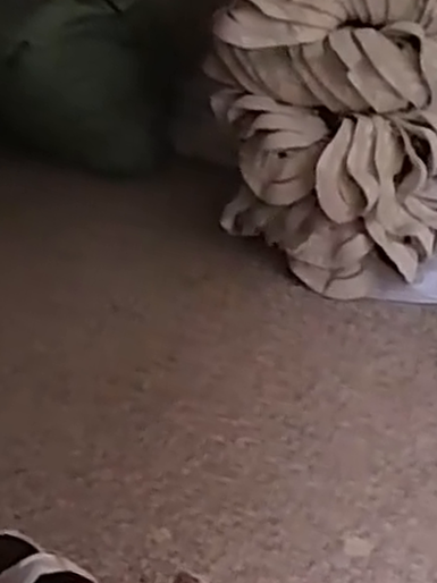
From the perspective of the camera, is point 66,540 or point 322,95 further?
point 322,95

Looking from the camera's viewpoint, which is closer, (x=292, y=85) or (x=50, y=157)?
(x=292, y=85)

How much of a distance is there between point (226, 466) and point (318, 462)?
12.7 cm

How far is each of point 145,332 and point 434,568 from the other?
24.86 inches

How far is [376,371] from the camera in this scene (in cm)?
131.4

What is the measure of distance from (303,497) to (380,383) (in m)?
0.261

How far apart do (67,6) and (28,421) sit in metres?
0.894

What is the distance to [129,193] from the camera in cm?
174.9

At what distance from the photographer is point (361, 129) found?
1412 millimetres

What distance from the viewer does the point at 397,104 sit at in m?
1.428

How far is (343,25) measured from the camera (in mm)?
1385

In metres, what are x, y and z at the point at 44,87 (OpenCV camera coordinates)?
(-0.362, -0.424, 1.731)

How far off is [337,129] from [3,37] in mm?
724

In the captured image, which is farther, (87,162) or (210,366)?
(87,162)

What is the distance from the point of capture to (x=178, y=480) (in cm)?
115.3

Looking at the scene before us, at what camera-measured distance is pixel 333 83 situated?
1408 mm

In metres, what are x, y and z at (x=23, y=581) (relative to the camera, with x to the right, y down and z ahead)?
(-0.204, 0.302, 0.864)

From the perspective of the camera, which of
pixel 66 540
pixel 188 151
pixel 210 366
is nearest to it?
pixel 66 540

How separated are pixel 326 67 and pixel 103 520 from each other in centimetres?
80.7

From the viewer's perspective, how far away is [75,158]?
5.847 feet

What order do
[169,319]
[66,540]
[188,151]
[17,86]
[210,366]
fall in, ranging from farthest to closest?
[188,151], [17,86], [169,319], [210,366], [66,540]

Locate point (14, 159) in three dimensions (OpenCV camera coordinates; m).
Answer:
(-0.424, -0.274, 1.722)

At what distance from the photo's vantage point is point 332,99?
144.2 centimetres
